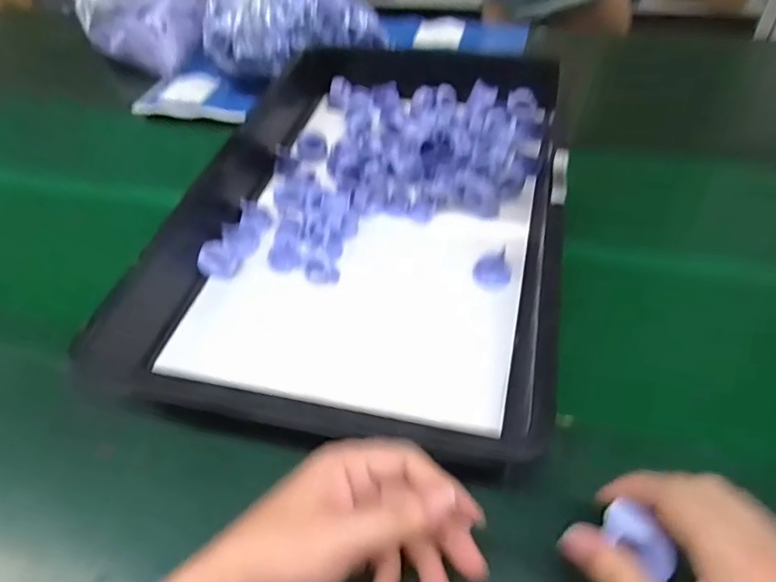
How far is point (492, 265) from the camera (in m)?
0.497
